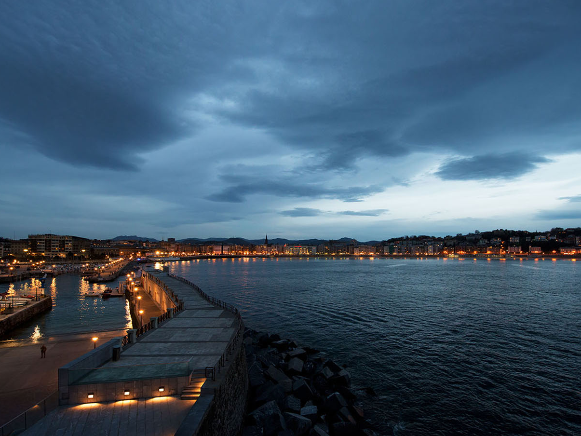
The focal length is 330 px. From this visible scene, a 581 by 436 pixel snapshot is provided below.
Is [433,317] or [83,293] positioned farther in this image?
[83,293]

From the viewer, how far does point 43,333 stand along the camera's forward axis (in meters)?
33.5

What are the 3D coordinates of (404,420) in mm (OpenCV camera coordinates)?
(5963, 10591, 17219)

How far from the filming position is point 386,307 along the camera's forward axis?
45934 mm

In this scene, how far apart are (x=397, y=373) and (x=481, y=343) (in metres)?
11.6

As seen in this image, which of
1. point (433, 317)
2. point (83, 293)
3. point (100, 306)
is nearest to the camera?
point (433, 317)

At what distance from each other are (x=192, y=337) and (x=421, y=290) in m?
56.4

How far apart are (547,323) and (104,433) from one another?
1718 inches

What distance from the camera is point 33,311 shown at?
4032 cm

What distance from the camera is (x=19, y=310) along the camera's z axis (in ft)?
122

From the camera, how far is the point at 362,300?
5190cm

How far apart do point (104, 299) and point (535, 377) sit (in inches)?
2226

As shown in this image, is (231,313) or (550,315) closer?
(231,313)

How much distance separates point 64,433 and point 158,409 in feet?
8.61

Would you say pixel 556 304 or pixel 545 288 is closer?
pixel 556 304

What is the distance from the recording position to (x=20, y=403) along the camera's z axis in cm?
1736

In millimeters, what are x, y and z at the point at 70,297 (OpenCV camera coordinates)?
(-38237, 13946, 57856)

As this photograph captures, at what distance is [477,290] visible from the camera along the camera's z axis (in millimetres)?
64189

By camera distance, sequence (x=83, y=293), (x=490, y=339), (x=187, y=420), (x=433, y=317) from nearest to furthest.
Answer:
1. (x=187, y=420)
2. (x=490, y=339)
3. (x=433, y=317)
4. (x=83, y=293)

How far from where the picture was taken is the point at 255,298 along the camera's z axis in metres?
54.6

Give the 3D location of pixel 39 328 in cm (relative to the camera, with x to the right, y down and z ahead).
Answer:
(-2680, 1187, 3563)

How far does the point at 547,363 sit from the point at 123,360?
28.6m

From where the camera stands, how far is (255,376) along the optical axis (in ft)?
65.0
